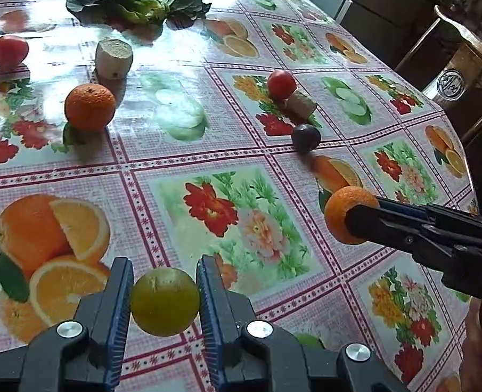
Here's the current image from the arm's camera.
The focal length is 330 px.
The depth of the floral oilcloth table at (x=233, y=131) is 280 millimetres.
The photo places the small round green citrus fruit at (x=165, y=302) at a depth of 102 millimetres.
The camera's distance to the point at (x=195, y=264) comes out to 190 millimetres.
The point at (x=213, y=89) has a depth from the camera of 306 millimetres.
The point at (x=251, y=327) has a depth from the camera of 85 millimetres.
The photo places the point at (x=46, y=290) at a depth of 141 millimetres.
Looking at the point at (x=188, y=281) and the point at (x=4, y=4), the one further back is the point at (x=4, y=4).
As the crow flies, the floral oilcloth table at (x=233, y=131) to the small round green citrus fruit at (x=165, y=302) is 200 millimetres.
